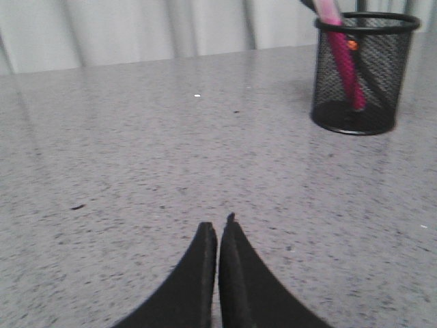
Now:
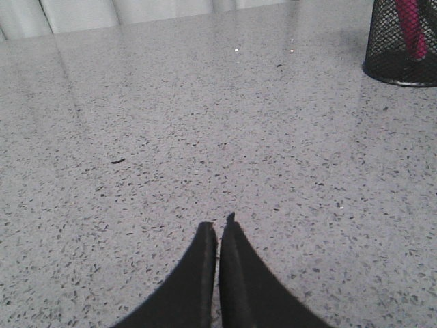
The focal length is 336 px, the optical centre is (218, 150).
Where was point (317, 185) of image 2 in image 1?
[270, 229]
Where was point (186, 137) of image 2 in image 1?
[147, 182]
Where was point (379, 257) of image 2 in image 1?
[326, 299]
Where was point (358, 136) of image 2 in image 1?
[307, 181]
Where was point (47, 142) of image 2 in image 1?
[4, 187]
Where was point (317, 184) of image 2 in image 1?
[270, 228]
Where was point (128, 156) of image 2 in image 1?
[87, 202]
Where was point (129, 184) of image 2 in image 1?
[88, 231]
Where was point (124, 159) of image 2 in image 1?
[84, 205]
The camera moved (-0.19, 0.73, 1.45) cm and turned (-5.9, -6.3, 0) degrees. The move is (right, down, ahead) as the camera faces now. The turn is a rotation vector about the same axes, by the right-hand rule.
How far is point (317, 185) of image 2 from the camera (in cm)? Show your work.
In image 1: (270, 229)
Lens distortion: small
Corrected for the turn = (270, 229) rotated by (5.9, 6.3, 0) degrees = (307, 195)
Shift in x = 307 - 317 = -10 px
Pixels from centre = 307 - 218 = 89 px
Depth = (focal length * move right - pixels from centre * move ahead) / shift = (336 * (-0.19) - 89 * 1.45) / (-10) = (-63.84 - 129.05) / (-10) = -192.89 / (-10) = 19.3 cm
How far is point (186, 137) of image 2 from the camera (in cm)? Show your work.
In image 1: (147, 182)
Lens distortion: small
Corrected for the turn = (147, 182) rotated by (5.9, 6.3, 0) degrees = (185, 147)
Shift in y = 147 - 137 = 10 px
Pixels from centre = 147 - 150 = -3 px
Depth = (focal length * move down - pixels from centre * move ahead) / shift = (336 * 0.73 - (-3) * 1.45) / 10 = (245.28 - (-4.35)) / 10 = 249.63 / 10 = 25.0 cm
